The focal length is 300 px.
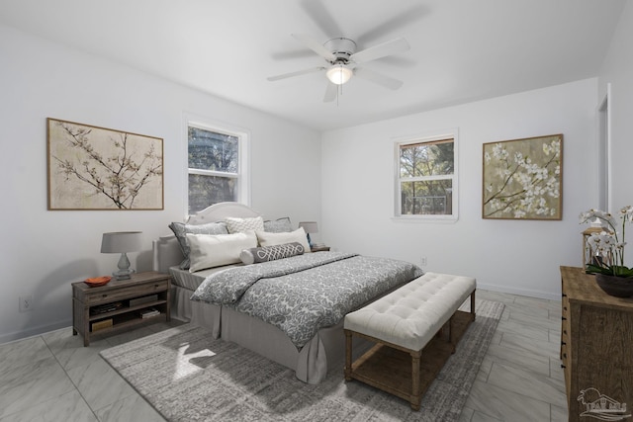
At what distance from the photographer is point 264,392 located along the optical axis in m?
1.82

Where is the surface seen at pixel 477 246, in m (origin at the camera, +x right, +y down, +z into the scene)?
(2.21, 0.49, 4.14)

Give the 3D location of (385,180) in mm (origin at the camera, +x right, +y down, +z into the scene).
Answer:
(1136, -507, 4977)

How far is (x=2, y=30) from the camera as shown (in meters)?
2.44

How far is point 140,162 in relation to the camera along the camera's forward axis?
3262 millimetres

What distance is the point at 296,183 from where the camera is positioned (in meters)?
5.20

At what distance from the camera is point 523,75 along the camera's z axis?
10.8 feet

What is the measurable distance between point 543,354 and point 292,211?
146 inches

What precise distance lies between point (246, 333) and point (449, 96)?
12.1ft

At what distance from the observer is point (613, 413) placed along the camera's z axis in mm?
1341

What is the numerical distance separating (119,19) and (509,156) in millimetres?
4347

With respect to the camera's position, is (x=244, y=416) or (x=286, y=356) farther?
(x=286, y=356)

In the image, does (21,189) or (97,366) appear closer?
(97,366)

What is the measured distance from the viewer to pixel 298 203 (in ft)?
17.1

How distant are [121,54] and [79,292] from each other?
87.5 inches

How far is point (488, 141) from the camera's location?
4.03 meters

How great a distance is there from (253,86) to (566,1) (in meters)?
2.93

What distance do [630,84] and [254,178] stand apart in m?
3.94

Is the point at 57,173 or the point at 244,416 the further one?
the point at 57,173

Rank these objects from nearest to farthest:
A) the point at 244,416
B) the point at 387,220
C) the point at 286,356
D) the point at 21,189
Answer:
the point at 244,416 → the point at 286,356 → the point at 21,189 → the point at 387,220

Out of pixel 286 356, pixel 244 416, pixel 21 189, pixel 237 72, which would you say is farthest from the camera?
pixel 237 72

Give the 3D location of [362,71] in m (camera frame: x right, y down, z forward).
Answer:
(0.41, -1.26, 2.71)

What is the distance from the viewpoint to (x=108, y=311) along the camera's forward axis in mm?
2586
